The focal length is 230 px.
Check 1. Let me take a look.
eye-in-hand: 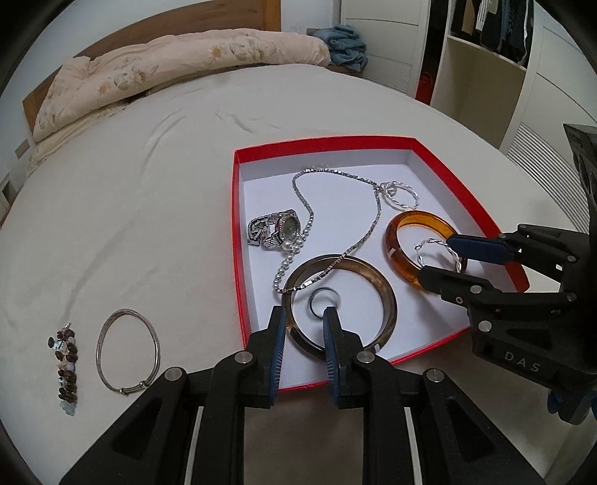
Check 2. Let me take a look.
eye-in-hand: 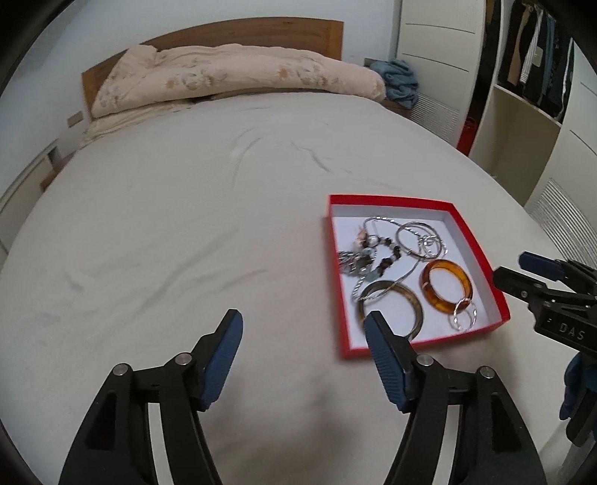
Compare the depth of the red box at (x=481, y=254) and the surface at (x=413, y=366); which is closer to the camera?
The surface at (x=413, y=366).
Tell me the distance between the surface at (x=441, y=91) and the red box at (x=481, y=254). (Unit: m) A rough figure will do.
About 1.42 m.
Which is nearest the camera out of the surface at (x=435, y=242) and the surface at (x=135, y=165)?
The surface at (x=435, y=242).
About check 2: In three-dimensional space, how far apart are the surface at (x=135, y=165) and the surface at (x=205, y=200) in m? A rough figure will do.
About 0.34 m.
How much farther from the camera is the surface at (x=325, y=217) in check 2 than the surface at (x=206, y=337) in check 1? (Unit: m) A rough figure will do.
0.19 m.
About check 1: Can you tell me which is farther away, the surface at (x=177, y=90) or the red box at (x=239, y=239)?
The surface at (x=177, y=90).
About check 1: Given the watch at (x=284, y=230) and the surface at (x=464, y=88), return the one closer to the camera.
The watch at (x=284, y=230).
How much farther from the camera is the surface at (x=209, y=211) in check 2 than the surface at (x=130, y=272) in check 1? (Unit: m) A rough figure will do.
0.16 m.
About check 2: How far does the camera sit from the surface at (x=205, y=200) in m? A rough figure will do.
About 0.34 m.
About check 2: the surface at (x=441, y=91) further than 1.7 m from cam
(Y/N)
N.
